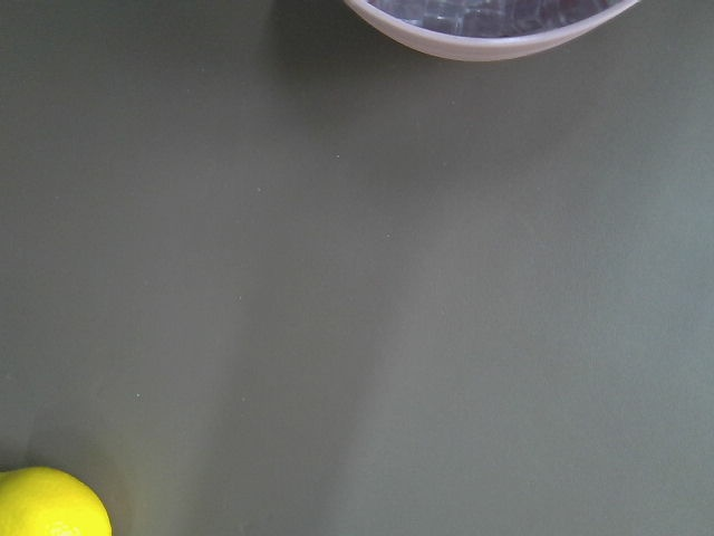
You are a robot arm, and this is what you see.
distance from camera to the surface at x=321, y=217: 31.9 centimetres
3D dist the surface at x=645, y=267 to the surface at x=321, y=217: 19.4 centimetres
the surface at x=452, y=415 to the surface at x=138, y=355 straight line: 20.4 centimetres
